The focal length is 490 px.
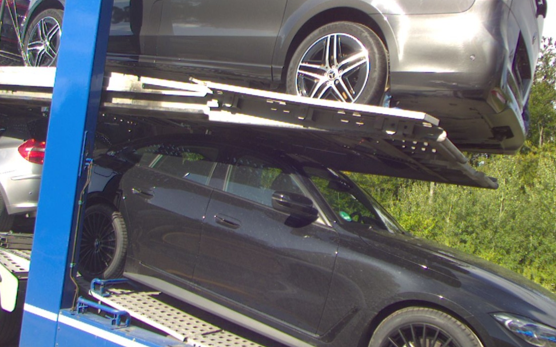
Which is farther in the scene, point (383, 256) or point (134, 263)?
point (134, 263)

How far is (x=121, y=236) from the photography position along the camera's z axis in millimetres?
4001

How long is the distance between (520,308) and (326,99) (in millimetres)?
1654

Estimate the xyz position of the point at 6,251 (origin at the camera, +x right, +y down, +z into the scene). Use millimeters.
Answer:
(-2463, 690, 4478)

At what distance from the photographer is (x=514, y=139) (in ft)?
11.7

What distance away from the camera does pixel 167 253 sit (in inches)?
144

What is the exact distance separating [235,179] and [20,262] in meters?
2.17

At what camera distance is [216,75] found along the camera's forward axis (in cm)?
398

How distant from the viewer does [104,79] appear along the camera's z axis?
384 cm

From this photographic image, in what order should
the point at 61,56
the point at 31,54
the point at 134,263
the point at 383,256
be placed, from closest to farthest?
the point at 383,256 < the point at 134,263 < the point at 61,56 < the point at 31,54

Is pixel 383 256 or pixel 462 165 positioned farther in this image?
pixel 462 165

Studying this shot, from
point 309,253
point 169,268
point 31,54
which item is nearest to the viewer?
point 309,253

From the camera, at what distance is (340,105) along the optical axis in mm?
2937

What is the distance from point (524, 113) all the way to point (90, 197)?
118 inches

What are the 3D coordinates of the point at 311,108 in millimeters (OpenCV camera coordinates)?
(209, -384, 3107)

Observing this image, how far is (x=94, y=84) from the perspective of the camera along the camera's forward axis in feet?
12.7

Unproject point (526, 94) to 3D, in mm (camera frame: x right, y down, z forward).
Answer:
(1341, -405, 2685)

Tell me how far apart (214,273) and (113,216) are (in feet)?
3.44

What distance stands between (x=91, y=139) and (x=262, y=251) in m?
1.62

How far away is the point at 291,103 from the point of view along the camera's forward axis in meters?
3.18

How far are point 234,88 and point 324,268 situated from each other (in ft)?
4.29

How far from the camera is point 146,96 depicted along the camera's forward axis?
390 cm

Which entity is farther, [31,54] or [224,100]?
[31,54]
